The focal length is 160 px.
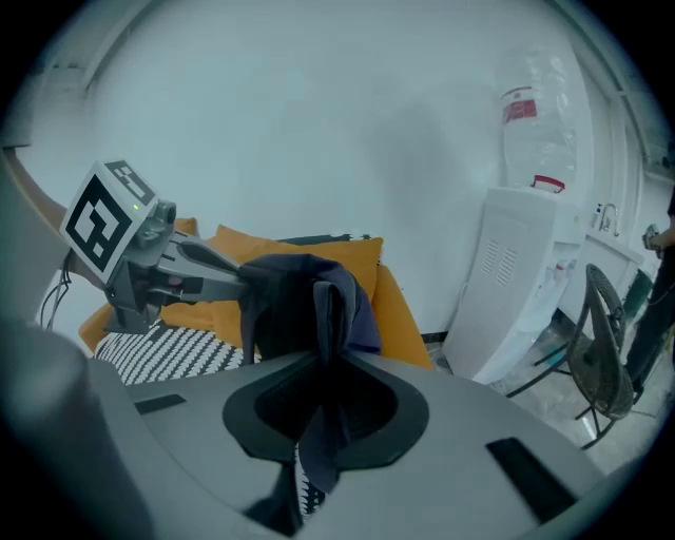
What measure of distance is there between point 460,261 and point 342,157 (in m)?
0.607

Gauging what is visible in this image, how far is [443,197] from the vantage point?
0.471 m

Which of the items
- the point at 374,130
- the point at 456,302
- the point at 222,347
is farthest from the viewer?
the point at 456,302

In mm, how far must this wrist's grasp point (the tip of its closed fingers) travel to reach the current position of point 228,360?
524

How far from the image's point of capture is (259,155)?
464 mm

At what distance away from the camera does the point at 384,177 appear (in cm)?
47.2

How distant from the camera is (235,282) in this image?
165 mm

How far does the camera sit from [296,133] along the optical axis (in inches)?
16.79

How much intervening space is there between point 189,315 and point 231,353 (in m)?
0.308

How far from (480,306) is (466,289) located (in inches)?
4.16

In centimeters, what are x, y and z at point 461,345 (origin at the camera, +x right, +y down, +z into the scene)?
(58.7, 34.5, 57.9)

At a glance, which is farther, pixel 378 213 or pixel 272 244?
pixel 378 213

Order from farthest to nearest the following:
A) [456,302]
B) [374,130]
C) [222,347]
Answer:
[456,302], [222,347], [374,130]

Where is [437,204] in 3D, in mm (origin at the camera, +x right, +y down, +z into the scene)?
(367, -237, 485)

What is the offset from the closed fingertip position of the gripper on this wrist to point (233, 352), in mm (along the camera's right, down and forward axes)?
(-326, 221, 337)

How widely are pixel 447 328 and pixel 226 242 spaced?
42.70 inches

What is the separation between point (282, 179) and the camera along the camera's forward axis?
0.503 meters

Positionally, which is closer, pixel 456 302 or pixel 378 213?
pixel 378 213

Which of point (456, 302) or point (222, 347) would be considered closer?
point (222, 347)

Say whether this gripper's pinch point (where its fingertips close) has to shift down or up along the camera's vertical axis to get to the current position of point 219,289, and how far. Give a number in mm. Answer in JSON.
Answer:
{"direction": "up", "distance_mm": 32}

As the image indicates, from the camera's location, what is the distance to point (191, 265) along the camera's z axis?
131 mm

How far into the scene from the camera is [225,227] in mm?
456

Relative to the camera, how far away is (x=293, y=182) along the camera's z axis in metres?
0.507

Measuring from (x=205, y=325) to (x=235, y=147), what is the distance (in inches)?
27.77

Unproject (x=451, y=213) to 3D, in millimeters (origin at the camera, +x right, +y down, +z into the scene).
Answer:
(434, -210, 490)

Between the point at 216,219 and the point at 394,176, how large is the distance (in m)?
0.728

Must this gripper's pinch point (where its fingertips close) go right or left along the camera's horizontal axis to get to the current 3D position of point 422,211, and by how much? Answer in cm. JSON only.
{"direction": "right", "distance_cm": 32.1}
